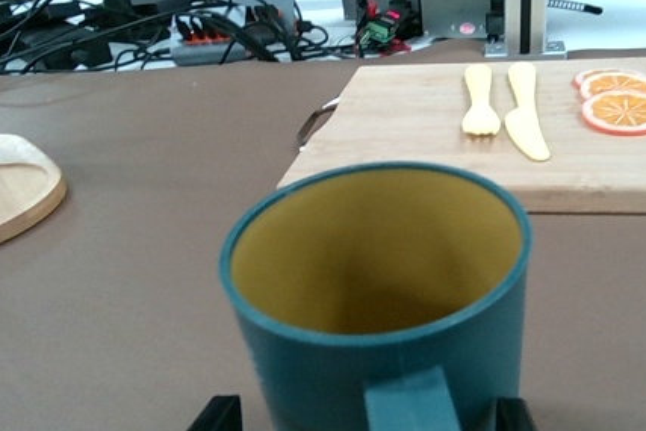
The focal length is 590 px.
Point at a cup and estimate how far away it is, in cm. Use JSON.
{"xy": [374, 275], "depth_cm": 21.1}
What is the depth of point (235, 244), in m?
0.160
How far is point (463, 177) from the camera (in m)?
0.180
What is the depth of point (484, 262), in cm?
18.7
